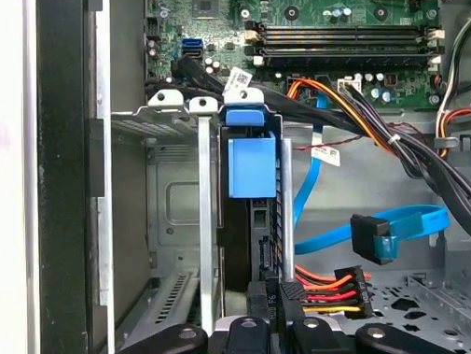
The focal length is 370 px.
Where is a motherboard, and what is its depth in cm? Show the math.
Location: (275, 3)
Edge pixels: (146, 18), (437, 18)
Size in pixels = 437 − 146 = 291 px
Physical size ≈ 24.0 cm
Depth = focal length × physical size ÷ size in pixels = 370 × 24.0 ÷ 291 = 30.5 cm
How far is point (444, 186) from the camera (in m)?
0.221
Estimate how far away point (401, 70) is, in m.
0.307
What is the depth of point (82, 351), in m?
0.143
